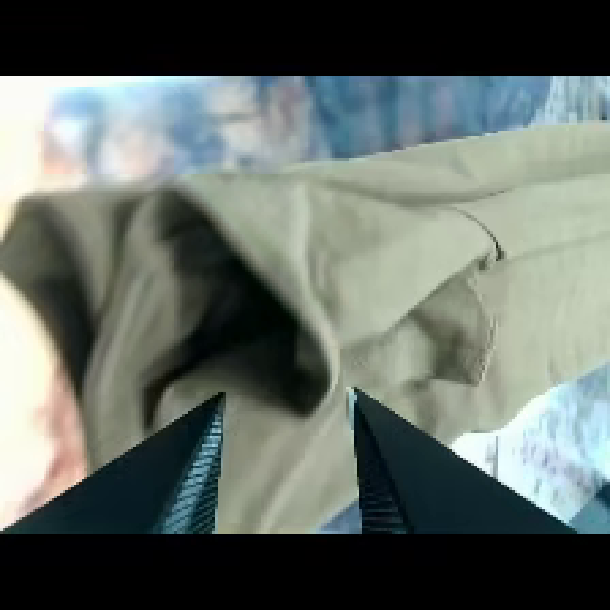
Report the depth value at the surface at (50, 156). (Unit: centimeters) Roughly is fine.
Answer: The surface at (50, 156) sits 22 centimeters from the camera.
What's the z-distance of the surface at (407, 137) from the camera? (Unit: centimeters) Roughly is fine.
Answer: Along the camera's viewing axis, the surface at (407, 137) is 34 centimeters out.
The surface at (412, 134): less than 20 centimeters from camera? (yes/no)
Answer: No
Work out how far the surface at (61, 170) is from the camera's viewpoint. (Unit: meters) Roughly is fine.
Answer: Seen from the camera, the surface at (61, 170) lies at a depth of 0.22 meters.
